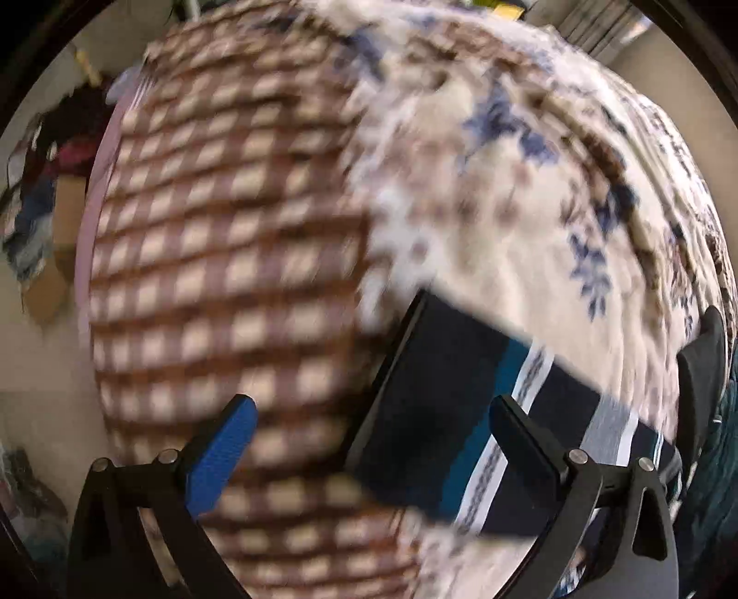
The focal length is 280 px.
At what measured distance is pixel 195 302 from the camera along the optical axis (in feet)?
0.457

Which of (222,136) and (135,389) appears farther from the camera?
(222,136)

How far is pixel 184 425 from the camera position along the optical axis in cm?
12.7

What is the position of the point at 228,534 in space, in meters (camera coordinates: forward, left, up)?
(0.116, 0.087, -0.135)

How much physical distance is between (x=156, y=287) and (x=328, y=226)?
4.42 inches

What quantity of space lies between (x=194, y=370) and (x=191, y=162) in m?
0.142

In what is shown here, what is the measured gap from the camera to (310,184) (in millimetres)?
161

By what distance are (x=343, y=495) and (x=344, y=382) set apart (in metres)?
0.066

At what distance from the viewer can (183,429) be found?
0.415 ft

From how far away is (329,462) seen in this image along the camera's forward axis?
0.137 metres

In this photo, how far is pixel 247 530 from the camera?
0.120m

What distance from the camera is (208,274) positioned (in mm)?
143

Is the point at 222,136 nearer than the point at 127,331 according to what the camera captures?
No

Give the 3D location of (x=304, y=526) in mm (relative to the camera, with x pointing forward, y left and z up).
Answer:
(126, 39, -124)

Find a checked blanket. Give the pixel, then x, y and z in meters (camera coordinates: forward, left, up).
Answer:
[221,257], at (0.146, 0.086, 0.030)

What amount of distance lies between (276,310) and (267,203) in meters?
0.066

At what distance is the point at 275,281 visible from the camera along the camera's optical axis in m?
0.148
